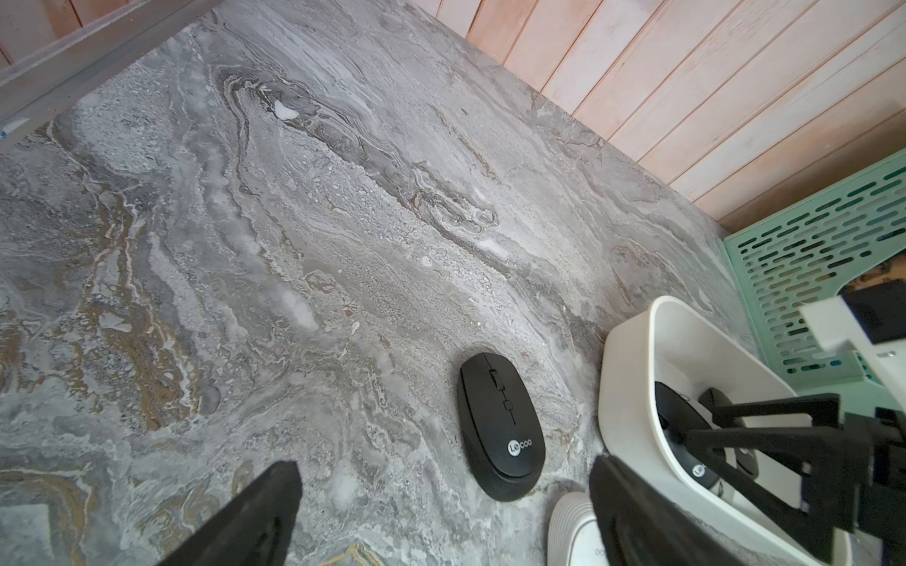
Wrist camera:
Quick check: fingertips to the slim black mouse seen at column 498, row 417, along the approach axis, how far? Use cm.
9.6 cm.
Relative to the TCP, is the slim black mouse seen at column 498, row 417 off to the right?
Yes.
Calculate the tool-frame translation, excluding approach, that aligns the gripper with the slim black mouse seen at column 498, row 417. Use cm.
3.7 cm right; 8.5 cm down.
